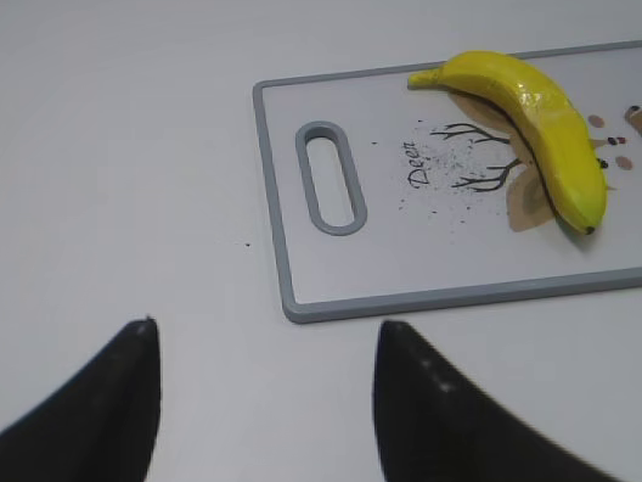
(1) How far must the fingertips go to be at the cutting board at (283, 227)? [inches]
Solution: 11.8 inches
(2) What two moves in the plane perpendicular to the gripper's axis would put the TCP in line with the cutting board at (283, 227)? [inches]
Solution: right by 0.6 inches; down by 3.4 inches
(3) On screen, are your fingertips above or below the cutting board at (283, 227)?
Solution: below
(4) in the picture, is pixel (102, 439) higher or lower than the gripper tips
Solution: lower
